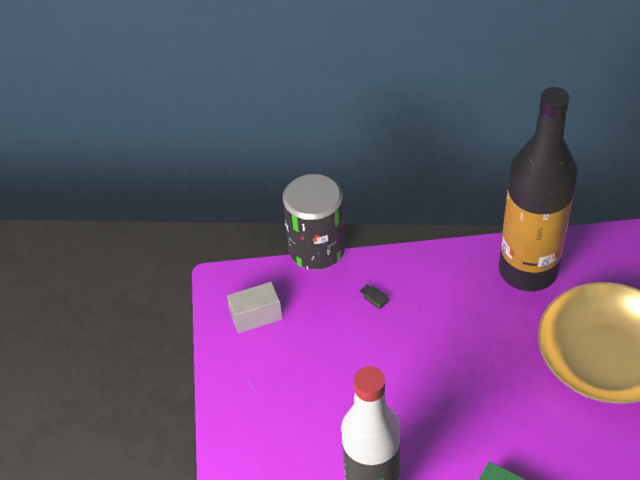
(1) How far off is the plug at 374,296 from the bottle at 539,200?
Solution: 0.25 meters
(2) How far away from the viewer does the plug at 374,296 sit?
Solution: 1.42 meters
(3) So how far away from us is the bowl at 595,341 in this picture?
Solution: 1.37 meters
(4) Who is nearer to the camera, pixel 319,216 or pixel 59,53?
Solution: Pixel 319,216
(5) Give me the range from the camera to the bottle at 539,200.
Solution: 1.29 meters
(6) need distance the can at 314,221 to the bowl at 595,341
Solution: 0.37 meters
